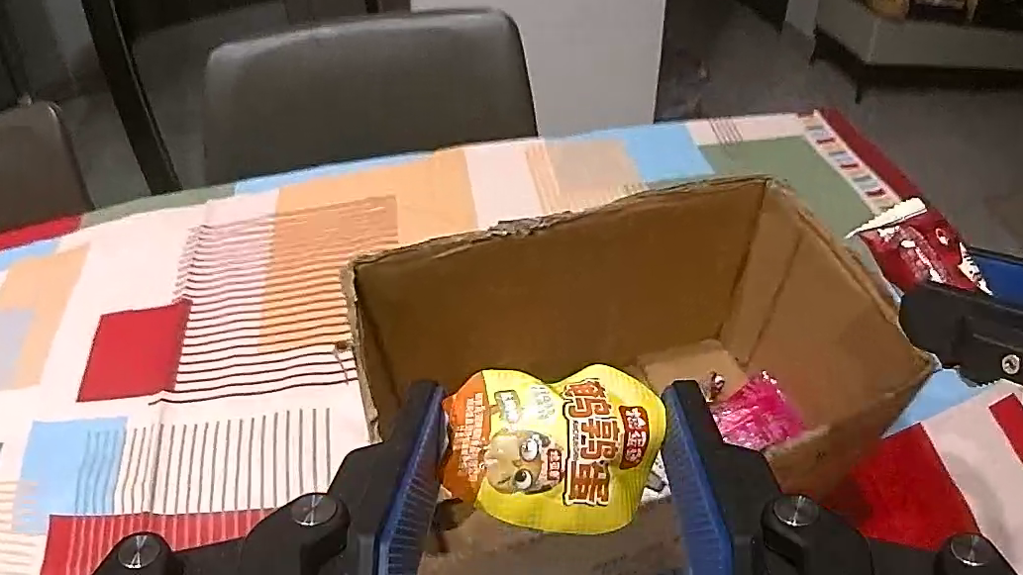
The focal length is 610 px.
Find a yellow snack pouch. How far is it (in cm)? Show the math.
Pixel: (562, 456)
Edge pixels: (448, 441), (656, 452)
Apparent size = √((656 - 448)² + (452 - 441)²) = 208 px
Real size ≈ 3.9 cm
Distance from the camera = focal length · real size / apparent size = 610 · 3.9 / 208 = 11.4 cm
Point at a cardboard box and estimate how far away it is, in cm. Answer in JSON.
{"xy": [700, 277], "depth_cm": 36.0}
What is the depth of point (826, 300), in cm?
30.0
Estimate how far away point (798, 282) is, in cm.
32.1
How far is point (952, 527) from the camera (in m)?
0.304
